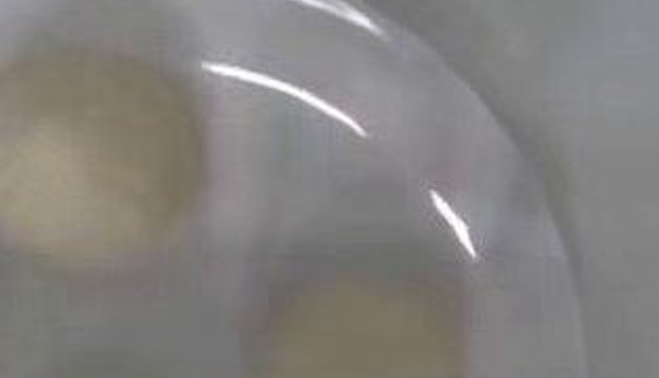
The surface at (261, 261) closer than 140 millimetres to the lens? No
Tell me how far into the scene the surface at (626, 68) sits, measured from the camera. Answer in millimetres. 301
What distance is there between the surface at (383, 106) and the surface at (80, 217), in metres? 0.124
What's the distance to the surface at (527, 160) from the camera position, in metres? 0.289
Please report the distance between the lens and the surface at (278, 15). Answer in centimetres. 27.9
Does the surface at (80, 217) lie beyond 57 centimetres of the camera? No
